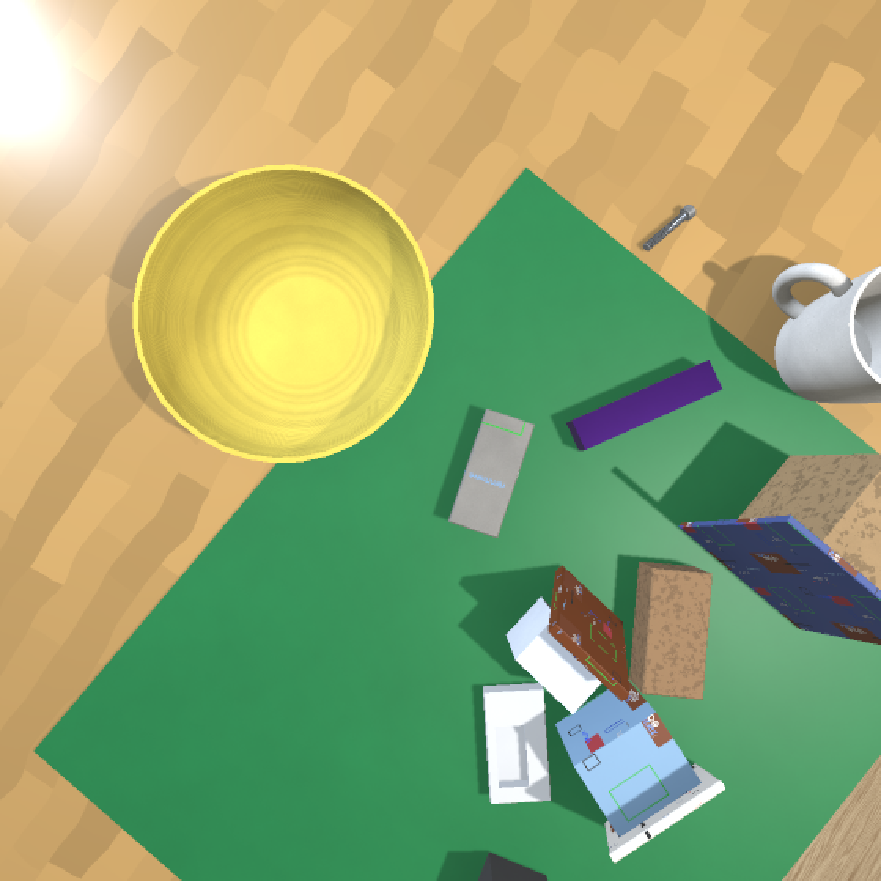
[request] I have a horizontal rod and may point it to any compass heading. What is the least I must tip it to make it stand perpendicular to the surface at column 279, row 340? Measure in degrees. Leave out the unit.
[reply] 90
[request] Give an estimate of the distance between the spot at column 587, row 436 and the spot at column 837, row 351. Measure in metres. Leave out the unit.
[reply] 0.142
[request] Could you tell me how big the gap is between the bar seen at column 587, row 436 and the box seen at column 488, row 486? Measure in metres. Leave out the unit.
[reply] 0.023
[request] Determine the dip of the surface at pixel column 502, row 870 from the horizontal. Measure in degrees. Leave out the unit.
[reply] 90
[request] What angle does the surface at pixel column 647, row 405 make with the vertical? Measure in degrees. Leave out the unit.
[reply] 90
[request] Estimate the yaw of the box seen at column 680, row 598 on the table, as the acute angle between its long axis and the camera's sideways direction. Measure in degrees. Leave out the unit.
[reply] 85
